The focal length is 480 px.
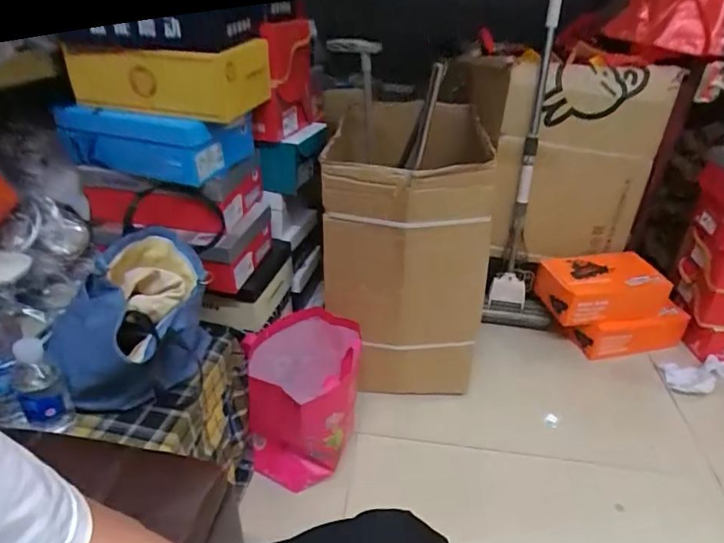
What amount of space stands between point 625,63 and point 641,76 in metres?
0.053

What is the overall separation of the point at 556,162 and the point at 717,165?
38.5 cm

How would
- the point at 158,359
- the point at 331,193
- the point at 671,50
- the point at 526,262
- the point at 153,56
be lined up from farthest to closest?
the point at 526,262 > the point at 671,50 > the point at 331,193 > the point at 153,56 > the point at 158,359

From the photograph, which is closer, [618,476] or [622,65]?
[618,476]

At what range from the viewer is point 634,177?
51.10 inches

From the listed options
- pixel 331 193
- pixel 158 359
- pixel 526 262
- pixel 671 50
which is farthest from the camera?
pixel 526 262

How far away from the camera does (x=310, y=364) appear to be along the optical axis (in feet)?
3.437

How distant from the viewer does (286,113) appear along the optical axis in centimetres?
99.7

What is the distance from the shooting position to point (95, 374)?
2.439 ft

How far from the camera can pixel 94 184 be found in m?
1.017

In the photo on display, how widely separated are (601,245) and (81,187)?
133.9cm

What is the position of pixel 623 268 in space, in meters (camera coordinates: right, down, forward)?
(0.721, -0.008, 1.335)

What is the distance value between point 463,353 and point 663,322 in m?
0.614

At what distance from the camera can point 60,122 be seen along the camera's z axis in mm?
971

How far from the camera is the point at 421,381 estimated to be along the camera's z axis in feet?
4.089

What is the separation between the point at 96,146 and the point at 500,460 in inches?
42.89

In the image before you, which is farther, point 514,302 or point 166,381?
point 514,302

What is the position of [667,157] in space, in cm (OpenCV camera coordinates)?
(83.9, -31.3, 132.9)

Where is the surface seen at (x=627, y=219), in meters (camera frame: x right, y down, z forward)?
(0.753, -0.148, 1.375)

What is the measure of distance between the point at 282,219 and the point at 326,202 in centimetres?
22.1

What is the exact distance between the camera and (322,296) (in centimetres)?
121.3

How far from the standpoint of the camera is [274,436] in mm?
1013

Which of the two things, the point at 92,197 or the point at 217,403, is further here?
the point at 92,197
